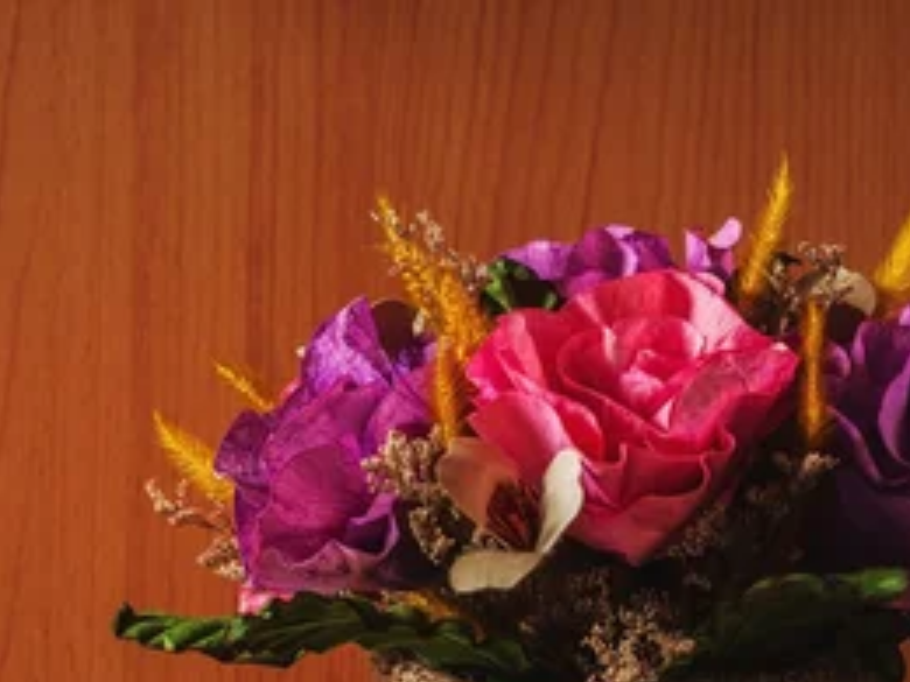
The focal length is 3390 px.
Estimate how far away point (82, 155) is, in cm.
121.6
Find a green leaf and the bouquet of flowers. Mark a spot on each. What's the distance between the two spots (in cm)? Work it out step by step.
Green leaf: pixel (327, 634), depth: about 99.2 cm
Bouquet of flowers: pixel (628, 617), depth: about 94.2 cm
Offset across the image: about 8.4 cm
Depth offset = 99.2 - 94.2 = 5.0 cm
Distance = sqrt(offset across the image^2 + depth offset^2) = sqrt(8.4^2 + 5.0^2) = 9.8 cm
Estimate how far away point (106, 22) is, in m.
1.21
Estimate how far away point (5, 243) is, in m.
1.21
